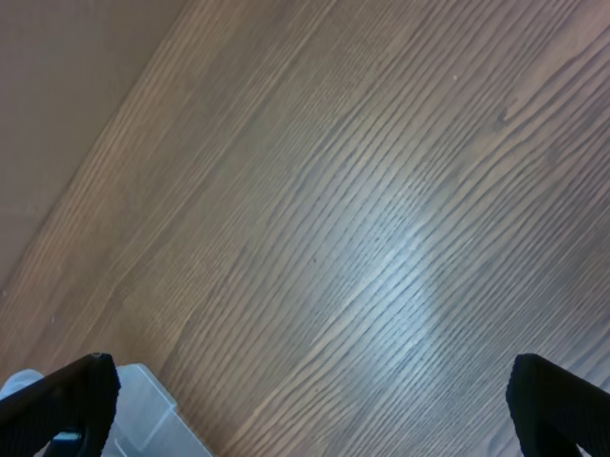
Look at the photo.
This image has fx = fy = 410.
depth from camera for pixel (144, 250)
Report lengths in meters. roughly 0.48m
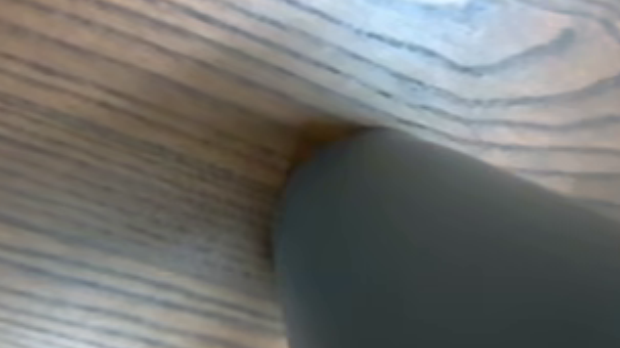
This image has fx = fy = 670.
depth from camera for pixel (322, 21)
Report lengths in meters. roughly 0.21m
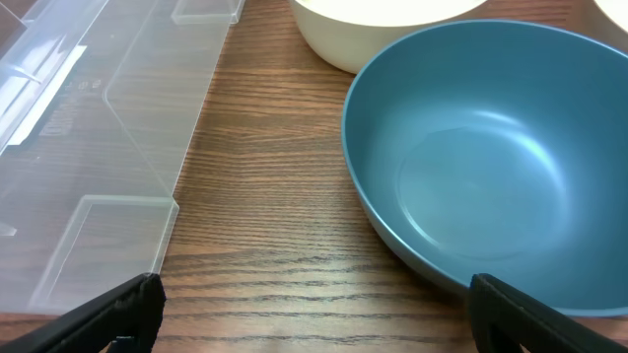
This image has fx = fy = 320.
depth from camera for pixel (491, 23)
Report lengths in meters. roughly 0.19m
